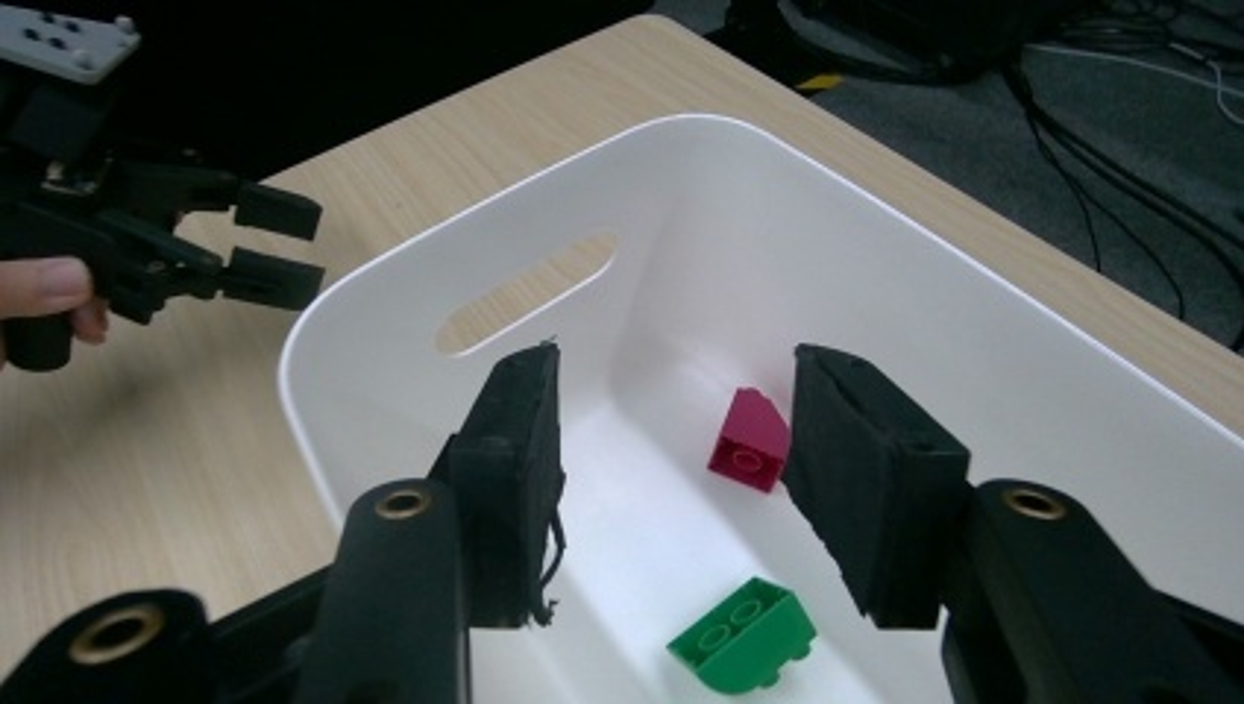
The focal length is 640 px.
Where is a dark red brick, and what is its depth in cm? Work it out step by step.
Location: (749, 438)
Opposite edges: (739, 483), (770, 401)
Span in pixels = √((770 - 739)² + (483 - 401)²) = 88 px
Physical span ≈ 4.2 cm
Depth = focal length × physical span / span in pixels = 640 × 4.2 / 88 = 30.5 cm
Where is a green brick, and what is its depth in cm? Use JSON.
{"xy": [743, 635], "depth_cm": 23.7}
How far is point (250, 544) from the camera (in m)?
0.300
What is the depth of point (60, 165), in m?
0.253
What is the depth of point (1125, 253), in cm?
123.4
